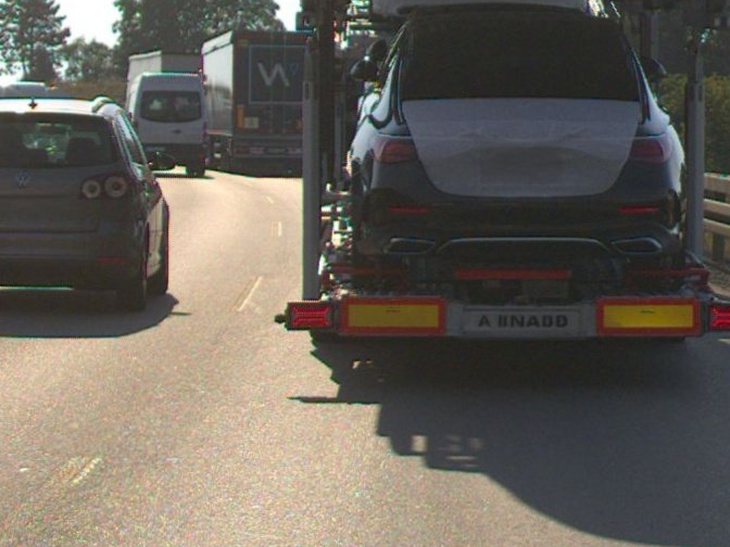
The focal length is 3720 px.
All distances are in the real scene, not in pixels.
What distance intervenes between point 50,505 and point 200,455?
2.01m

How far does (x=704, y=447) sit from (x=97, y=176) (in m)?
10.7

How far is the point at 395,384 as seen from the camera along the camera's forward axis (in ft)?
64.6

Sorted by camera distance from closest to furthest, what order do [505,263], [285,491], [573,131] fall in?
[285,491] → [573,131] → [505,263]

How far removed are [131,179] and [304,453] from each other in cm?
1087

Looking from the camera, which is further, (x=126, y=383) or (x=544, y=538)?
(x=126, y=383)

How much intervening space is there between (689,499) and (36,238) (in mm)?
12858

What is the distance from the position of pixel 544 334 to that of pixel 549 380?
731mm

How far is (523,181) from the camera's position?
63.9ft

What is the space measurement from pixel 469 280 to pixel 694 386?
6.78 feet

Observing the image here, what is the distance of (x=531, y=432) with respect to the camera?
17.4m

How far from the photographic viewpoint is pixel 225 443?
16.5 m

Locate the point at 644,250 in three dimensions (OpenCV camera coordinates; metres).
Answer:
(1.47, -0.12, 19.52)

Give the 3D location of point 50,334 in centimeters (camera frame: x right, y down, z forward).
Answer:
(-202, 39, 2416)

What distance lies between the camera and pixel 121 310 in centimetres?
2706

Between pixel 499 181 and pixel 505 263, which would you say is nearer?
pixel 499 181

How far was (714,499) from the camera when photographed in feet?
47.5

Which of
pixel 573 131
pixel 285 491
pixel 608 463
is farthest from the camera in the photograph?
pixel 573 131

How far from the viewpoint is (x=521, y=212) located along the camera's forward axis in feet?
63.5

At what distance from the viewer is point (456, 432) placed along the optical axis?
1744cm

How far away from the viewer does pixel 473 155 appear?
766 inches

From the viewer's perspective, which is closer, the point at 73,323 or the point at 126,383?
the point at 126,383

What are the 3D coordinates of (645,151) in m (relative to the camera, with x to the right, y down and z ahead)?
(1.47, -0.63, 19.48)
